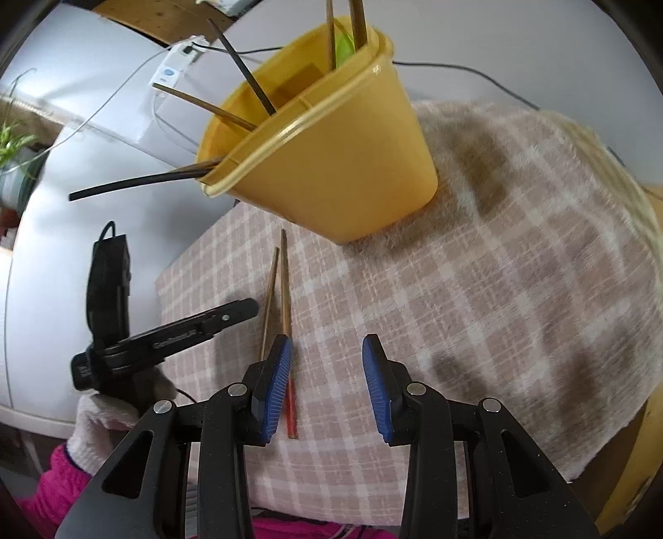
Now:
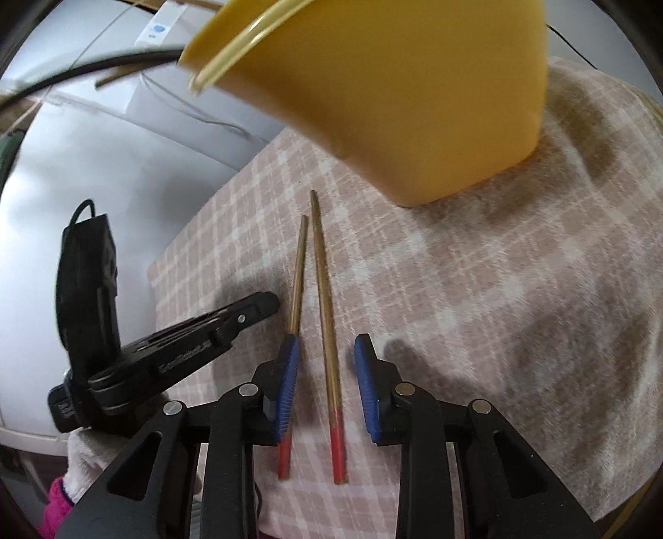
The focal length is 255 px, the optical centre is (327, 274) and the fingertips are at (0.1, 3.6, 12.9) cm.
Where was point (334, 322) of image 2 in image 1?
[290, 321]
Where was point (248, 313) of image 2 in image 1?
[232, 313]
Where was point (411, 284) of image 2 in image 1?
[337, 295]
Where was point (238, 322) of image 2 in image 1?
[223, 320]
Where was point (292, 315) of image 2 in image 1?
[266, 316]
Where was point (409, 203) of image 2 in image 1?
[340, 242]
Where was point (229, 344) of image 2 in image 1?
[212, 334]
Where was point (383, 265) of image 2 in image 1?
[322, 283]
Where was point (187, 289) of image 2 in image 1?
[190, 298]
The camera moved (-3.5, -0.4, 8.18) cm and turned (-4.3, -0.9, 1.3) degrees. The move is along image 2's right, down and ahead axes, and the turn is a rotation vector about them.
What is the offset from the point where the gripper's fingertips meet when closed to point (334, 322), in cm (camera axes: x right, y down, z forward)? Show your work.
Match in image 1: (290, 321)
Lens distortion: small
Corrected for the turn = (290, 321) rotated by (4.3, 0.9, -1.3) degrees = (295, 302)
Parallax in x = 295 − 334 = -39 px
Pixels from centre = 295 − 327 = -32 px
Depth = (focal length × move right − pixels from centre × move ahead) / parallax = (255 × (-3.5) − (-32) × 8.18) / (-39) = (-892.5 − (-261.76)) / (-39) = -630.74 / (-39) = 16.2 cm
Right of the camera = (x − centre x) × depth / focal length = (334 − 327) × 16.2 / 255 = 0.4 cm
Down from the camera = (y − centre y) × depth / focal length = (322 − 274) × 16.2 / 255 = 3.0 cm
Offset = (right, down, depth) − fingertips = (0.4, 3.0, 16.2) − (0.1, 3.6, 12.9) = (0.3, -0.6, 3.3) cm
Between the fingers? no
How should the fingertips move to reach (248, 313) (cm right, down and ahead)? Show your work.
Match in image 1: (232, 313)
Lens distortion: too large to triangulate
Depth ≈ 17.3 cm
Right of the camera ≈ -5.6 cm
Down from the camera ≈ 2.7 cm
Offset = (right, down, depth) − fingertips = (-5.6, 2.7, 17.3) − (0.1, 3.6, 12.9) = (-5.7, -0.9, 4.4) cm
Between the fingers? no
